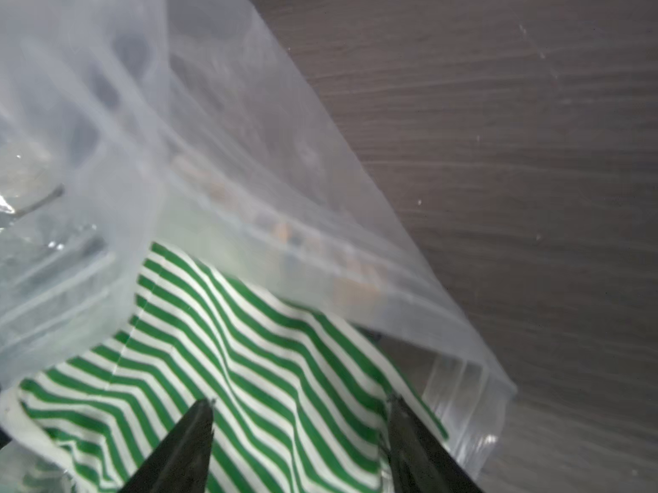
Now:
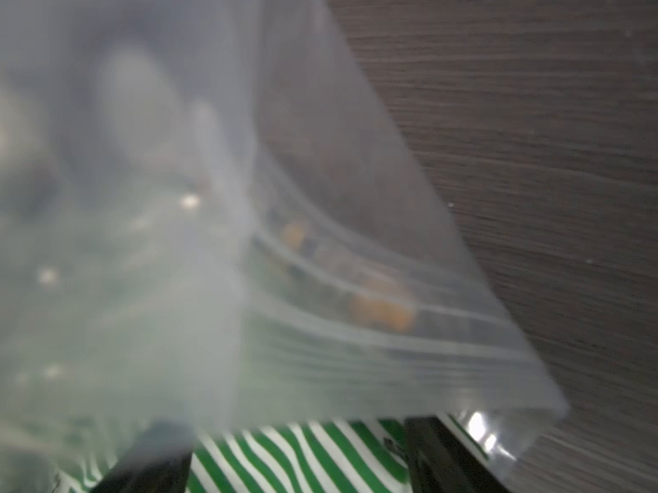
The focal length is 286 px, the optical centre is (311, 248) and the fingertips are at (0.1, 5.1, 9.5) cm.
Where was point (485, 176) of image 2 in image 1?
[446, 176]
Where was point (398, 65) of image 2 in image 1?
[365, 94]
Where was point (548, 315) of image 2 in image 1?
[511, 286]
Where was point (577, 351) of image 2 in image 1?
[539, 315]
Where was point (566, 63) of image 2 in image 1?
[499, 82]
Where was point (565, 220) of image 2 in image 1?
[513, 205]
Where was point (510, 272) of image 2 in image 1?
[473, 253]
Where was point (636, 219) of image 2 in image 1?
[569, 198]
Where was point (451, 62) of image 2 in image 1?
[408, 89]
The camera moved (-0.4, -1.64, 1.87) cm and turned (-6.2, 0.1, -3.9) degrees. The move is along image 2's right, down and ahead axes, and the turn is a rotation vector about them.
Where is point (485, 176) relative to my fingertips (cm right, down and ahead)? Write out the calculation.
In image 1: (446, 176)
Lens distortion: small
Corrected for the turn = (446, 176) rotated by (6.2, -0.1, 3.9) degrees = (456, 152)
Shift in x = 456 - 485 = -29 px
Pixels from centre = 456 - 311 = 145 px
Depth = (focal length × move right - pixels from centre × move ahead) / shift = (286 × (-0.4) - 145 × 1.87) / (-29) = (-114.4 - 271.15) / (-29) = -385.55 / (-29) = 13.3 cm
Right of the camera ≈ 8.2 cm
Down from the camera ≈ -3.1 cm
From the fingertips = (right, down, depth) - fingertips = (8.2, -3.1, 13.3) - (0.1, 5.1, 9.5) = (8.1, -8.2, 3.8) cm
Is that point where the fingertips would close? no
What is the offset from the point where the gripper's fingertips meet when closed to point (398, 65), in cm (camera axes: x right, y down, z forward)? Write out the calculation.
In image 1: (365, 94)
Lens distortion: small
Corrected for the turn = (365, 94) rotated by (6.2, -0.1, 3.9) degrees = (380, 56)
Shift in x = 380 - 398 = -18 px
Pixels from centre = 380 - 311 = 69 px
Depth = (focal length × move right - pixels from centre × move ahead) / shift = (286 × (-0.4) - 69 × 1.87) / (-18) = (-114.4 - 129.03) / (-18) = -243.43 / (-18) = 13.5 cm
Right of the camera ≈ 4.2 cm
Down from the camera ≈ -8.1 cm
From the fingertips = (right, down, depth) - fingertips = (4.2, -8.1, 13.5) - (0.1, 5.1, 9.5) = (4.1, -13.2, 4.0) cm
Is that point where the fingertips would close? no
